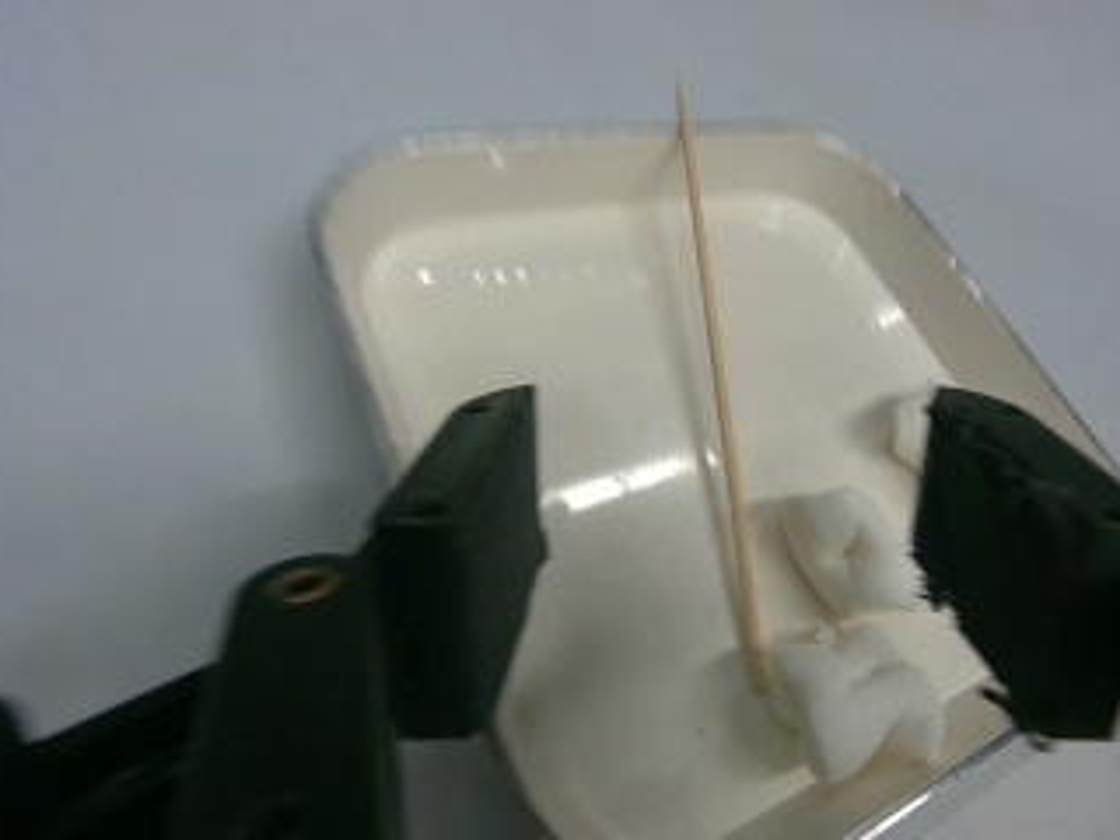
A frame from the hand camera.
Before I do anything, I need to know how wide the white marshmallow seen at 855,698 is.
1.0 inches.
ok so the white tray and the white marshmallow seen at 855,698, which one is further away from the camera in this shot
The white tray.
